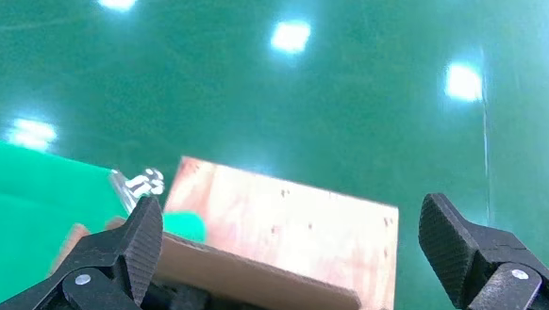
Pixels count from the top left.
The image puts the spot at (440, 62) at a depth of 66 cm.
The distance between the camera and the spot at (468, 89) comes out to 65 cm.
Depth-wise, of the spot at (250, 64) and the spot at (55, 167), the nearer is the spot at (55, 167).
